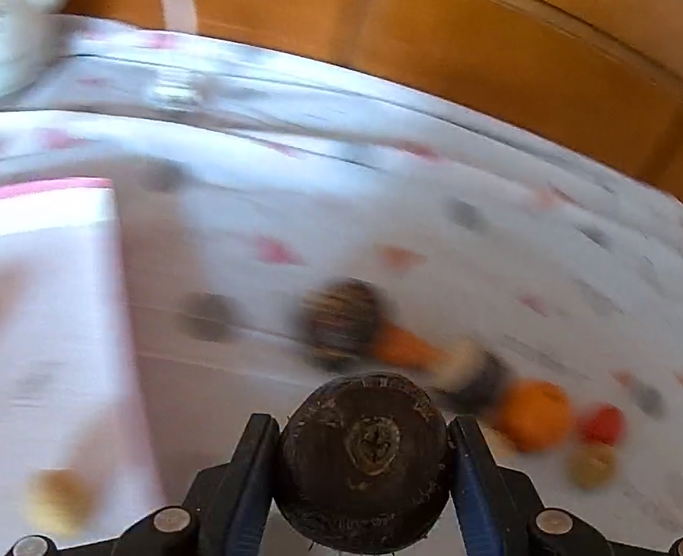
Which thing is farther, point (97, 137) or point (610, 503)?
point (97, 137)

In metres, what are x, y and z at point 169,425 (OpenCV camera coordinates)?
(-0.077, 0.065, 0.201)

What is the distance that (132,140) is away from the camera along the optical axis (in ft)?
1.013

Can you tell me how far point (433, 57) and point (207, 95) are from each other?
0.708ft

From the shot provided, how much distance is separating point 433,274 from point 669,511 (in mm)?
234

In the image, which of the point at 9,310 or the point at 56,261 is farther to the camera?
the point at 56,261

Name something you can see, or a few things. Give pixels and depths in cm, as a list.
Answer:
- pink-rimmed white tray [63,206]: 24.8 cm
- red fruit [604,423]: 25.1 cm
- small yellowish fruit [57,499]: 14.4 cm

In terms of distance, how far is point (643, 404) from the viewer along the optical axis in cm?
29.9

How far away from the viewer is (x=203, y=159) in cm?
32.2

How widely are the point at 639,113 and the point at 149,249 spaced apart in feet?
1.650

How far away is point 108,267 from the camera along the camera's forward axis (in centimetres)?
24.8

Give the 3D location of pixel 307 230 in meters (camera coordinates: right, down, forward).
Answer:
(-0.022, -0.031, 0.315)

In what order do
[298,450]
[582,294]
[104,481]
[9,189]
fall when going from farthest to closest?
[582,294]
[9,189]
[104,481]
[298,450]

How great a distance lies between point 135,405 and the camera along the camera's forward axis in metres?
0.202

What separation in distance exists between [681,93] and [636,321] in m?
0.280

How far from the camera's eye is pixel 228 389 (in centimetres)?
22.3

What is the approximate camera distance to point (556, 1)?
0.377 m

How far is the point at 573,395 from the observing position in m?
0.287
